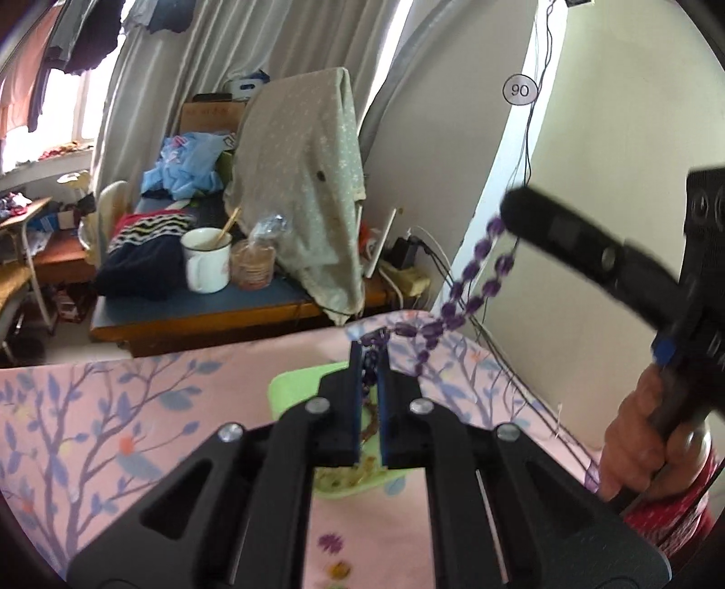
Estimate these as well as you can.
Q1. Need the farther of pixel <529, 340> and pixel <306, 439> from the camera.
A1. pixel <529, 340>

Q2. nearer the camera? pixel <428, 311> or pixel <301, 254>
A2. pixel <301, 254>

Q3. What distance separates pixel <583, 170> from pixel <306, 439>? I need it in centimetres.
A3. 65.2

